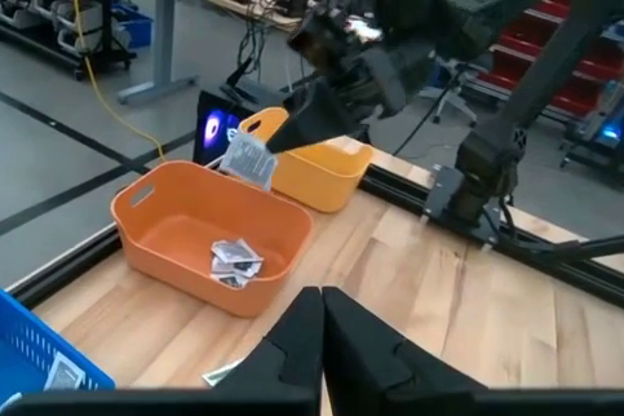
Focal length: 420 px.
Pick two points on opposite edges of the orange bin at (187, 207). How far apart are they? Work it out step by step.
True size ≈ 21.5 cm
Edge pixels: (120, 193), (289, 270)
Apparent size = √((289 - 120)² + (270 - 193)²) = 186 px
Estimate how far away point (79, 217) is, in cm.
174.1
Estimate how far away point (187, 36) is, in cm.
370.8
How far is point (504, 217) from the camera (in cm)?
73.5
